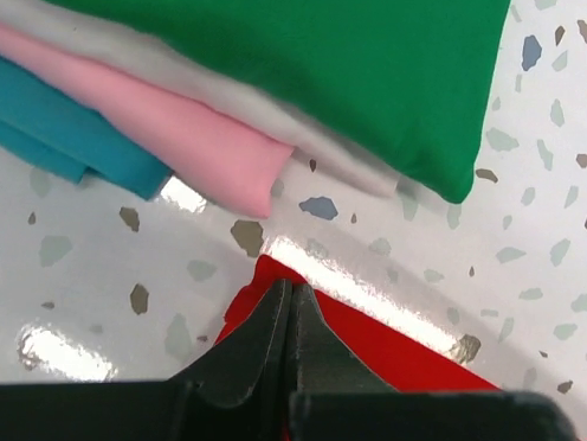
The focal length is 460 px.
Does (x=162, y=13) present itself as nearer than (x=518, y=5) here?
Yes

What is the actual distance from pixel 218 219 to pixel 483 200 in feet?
0.47

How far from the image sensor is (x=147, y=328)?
0.719 ft

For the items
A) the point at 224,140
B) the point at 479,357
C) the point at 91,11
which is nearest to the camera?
the point at 91,11

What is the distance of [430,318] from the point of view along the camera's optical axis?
0.24m

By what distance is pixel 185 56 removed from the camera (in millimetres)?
157

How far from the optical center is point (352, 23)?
0.17 m

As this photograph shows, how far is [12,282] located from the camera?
8.30 inches

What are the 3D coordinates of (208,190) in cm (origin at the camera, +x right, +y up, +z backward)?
(-3.5, 1.3, -19.7)

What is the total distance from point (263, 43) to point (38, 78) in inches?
4.04

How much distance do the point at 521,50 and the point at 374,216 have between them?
0.432ft

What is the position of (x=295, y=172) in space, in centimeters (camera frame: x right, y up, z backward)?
(0.1, 2.4, -23.3)

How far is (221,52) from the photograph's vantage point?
0.15m

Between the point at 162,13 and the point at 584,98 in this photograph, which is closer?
the point at 162,13

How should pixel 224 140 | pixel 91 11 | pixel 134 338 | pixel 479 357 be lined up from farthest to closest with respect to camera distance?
pixel 479 357 → pixel 134 338 → pixel 224 140 → pixel 91 11

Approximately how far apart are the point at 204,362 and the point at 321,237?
0.15 meters

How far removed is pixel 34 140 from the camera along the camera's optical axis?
0.20 m

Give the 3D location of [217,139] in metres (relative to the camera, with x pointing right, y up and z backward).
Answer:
(-0.031, 0.033, -0.190)

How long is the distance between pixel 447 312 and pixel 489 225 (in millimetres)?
53

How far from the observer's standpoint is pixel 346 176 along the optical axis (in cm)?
22.3

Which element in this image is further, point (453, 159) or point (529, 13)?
point (529, 13)

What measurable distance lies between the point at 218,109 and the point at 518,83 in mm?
177

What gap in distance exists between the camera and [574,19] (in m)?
0.26
